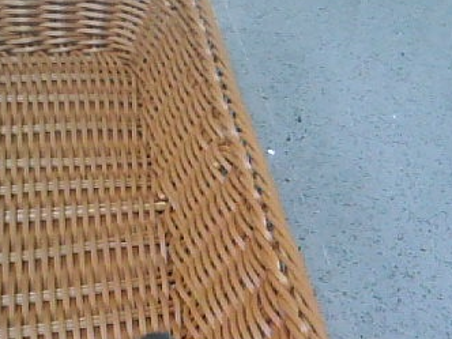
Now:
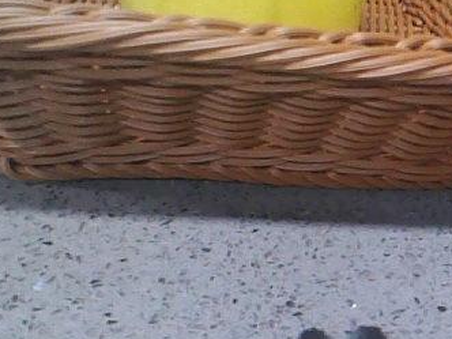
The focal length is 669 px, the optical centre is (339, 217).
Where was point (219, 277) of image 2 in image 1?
out of view
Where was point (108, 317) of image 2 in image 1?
out of view
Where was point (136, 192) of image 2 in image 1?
out of view
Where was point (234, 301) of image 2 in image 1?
out of view
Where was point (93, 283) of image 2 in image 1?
out of view
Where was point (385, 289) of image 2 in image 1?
out of view
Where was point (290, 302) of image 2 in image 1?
out of view
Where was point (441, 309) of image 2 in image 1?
out of view
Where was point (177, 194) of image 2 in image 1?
out of view
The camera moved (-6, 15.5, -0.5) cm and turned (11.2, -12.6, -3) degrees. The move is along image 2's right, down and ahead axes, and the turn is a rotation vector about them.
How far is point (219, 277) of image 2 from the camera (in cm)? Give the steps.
Match in image 1: out of view, so can't triangulate
Depth by eye ~ 19.5 cm
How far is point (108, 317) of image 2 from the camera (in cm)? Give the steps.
Match in image 1: out of view, so can't triangulate
Depth by eye ~ 17.7 cm
